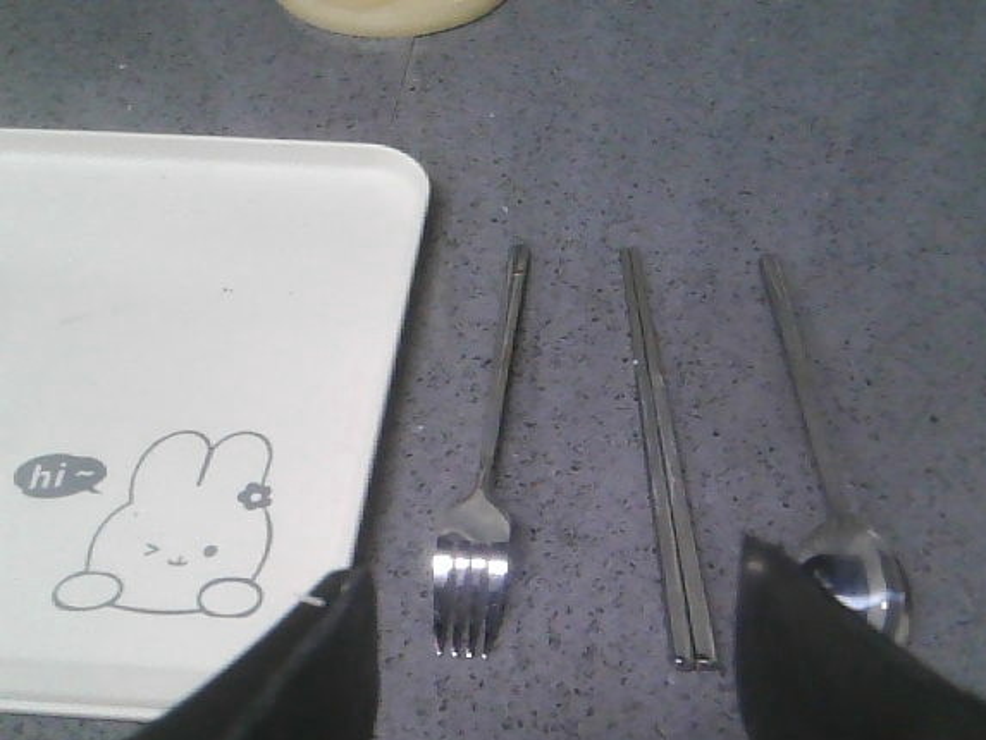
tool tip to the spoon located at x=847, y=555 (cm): 20.0
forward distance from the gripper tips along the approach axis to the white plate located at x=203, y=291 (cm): 25.5
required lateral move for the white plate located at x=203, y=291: left
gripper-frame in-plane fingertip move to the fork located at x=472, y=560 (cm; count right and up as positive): (-2.9, -8.3)
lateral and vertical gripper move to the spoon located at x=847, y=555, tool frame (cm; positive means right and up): (9.8, -8.2)
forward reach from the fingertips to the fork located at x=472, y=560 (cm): 15.1
